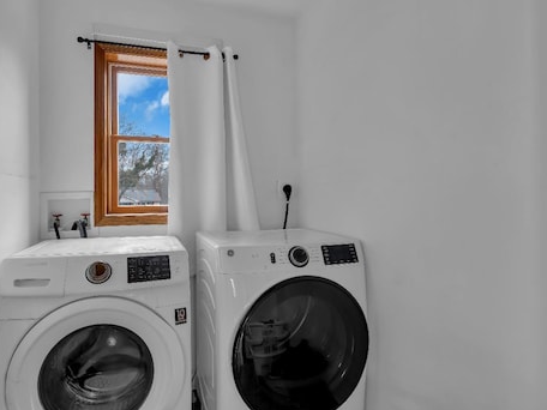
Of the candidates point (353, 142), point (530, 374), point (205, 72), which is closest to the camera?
point (530, 374)

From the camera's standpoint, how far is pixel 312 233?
190 centimetres

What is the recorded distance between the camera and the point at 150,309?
4.33 feet

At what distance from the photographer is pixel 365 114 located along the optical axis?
62.0 inches

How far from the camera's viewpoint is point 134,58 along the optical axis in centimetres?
209

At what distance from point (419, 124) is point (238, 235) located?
1045mm

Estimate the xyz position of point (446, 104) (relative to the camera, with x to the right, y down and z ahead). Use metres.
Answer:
(0.59, -0.34, 1.13)

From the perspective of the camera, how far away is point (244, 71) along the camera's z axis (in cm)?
223

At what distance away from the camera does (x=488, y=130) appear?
981mm

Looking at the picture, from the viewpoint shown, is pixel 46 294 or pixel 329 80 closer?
pixel 46 294

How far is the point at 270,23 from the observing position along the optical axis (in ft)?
7.49

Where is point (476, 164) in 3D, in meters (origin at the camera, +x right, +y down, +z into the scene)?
(0.63, -0.13, 1.02)

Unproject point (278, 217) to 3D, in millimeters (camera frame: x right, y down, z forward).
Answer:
(38, 86, 2317)

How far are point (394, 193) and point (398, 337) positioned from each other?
0.59 meters

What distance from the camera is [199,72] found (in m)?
2.12

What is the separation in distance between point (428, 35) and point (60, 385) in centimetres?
195

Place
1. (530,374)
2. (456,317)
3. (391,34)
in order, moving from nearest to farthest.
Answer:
(530,374)
(456,317)
(391,34)

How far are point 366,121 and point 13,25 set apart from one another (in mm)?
1678

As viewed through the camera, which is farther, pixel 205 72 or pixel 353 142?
pixel 205 72

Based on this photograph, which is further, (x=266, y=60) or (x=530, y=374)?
(x=266, y=60)

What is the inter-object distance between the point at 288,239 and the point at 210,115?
99 cm

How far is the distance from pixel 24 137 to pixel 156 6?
112 cm

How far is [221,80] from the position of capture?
6.80ft
